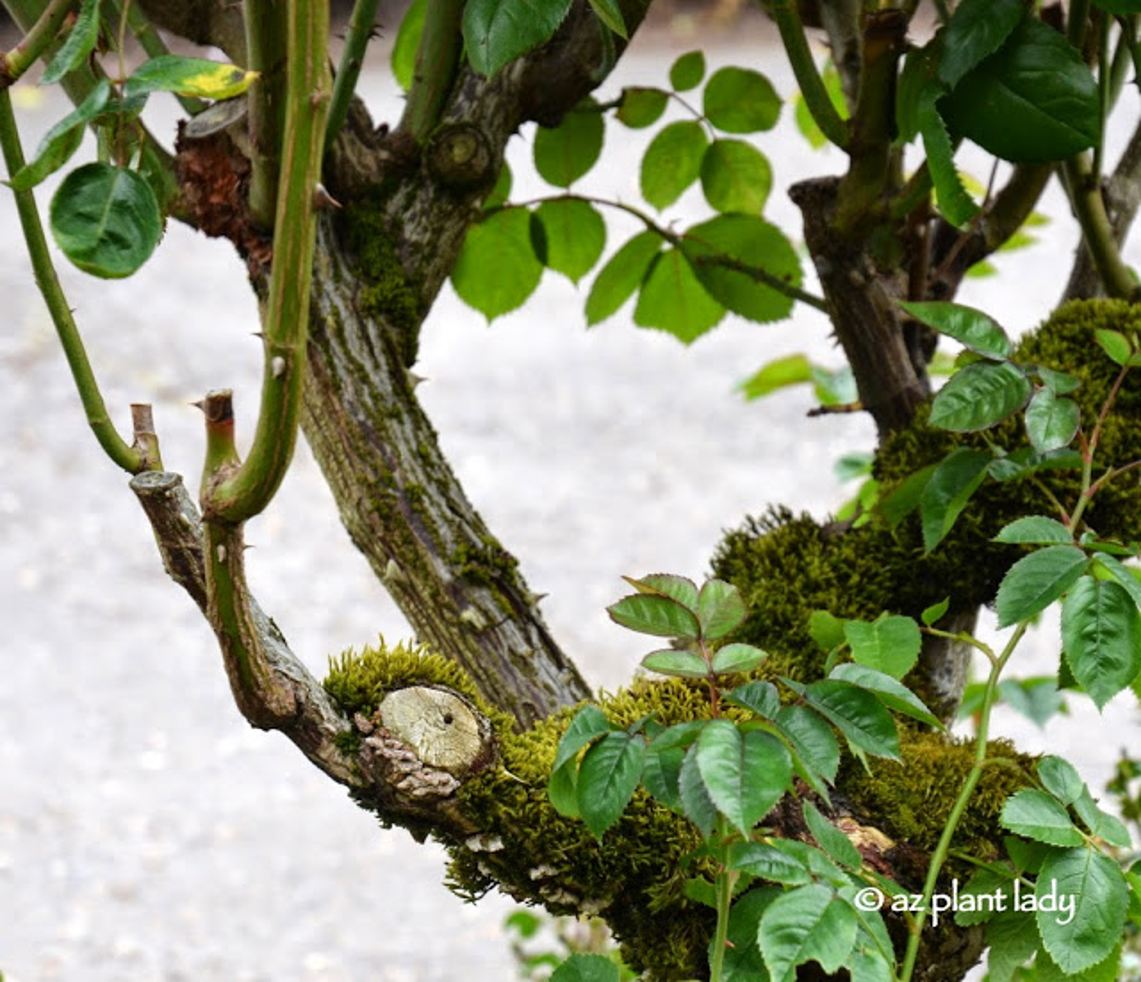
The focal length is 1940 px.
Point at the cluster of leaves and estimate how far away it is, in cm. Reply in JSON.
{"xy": [655, 252], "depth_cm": 86.7}
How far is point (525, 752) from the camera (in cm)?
66.3
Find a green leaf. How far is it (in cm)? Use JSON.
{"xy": [1027, 98], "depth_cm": 67.3}
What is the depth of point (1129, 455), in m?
0.75
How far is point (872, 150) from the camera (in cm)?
76.2
